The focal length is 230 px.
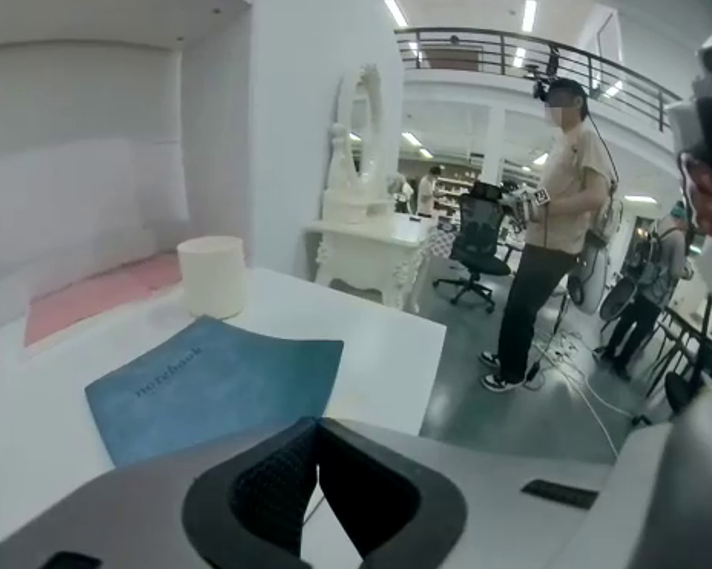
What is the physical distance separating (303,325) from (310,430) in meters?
0.192

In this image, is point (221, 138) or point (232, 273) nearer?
point (232, 273)

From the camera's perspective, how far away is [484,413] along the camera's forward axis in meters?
1.050

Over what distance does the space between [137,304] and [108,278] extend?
15.4 centimetres

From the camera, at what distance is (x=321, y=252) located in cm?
99.6

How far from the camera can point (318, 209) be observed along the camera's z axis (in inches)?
39.89

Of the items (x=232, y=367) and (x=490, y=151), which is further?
(x=490, y=151)

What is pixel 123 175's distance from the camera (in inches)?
12.15

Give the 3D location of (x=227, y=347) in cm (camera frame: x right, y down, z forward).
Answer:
(-12.0, 5.9, 19.2)

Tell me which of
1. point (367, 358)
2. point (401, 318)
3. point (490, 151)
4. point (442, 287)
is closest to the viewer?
point (367, 358)

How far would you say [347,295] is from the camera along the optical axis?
0.373m

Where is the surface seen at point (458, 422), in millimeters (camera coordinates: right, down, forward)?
(511, 647, 987)

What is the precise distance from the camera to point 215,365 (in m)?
0.170

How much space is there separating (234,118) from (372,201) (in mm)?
932

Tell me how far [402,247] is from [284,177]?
48.8 cm

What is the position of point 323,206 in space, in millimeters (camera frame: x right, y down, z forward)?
(-143, -357, 1027)

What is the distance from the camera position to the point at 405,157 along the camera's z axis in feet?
12.173

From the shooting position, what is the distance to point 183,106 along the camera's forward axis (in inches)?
14.43

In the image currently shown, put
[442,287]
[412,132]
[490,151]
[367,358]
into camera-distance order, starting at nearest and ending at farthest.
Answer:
[367,358]
[442,287]
[490,151]
[412,132]

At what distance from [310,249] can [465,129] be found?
3.564m

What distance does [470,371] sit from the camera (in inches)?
52.25

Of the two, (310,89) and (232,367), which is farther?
(310,89)

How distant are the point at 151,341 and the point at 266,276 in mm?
232
